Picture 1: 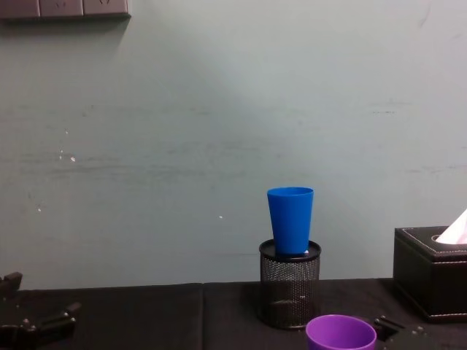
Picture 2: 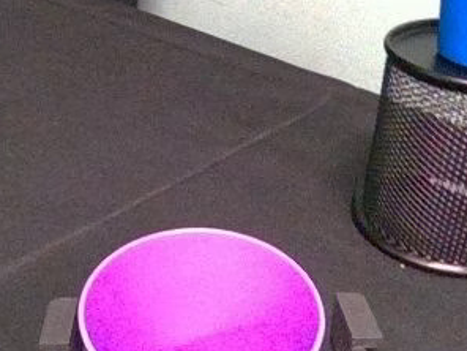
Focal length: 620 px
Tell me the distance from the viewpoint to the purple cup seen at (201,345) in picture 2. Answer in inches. The camera is 7.1 in from the purple cup seen at (201,345) in picture 2.
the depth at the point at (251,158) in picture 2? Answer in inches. The camera is 15.3 in from the point at (251,158) in picture 2.
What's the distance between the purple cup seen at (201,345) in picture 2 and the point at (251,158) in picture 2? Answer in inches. Somewhere around 8.5 in.
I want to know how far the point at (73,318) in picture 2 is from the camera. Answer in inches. That's 6.0 in.
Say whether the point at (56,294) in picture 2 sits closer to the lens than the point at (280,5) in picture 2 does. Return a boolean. true
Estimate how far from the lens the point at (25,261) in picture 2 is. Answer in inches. The depth is 11.6 in.
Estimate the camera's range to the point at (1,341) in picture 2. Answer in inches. The depth is 10.0 in.
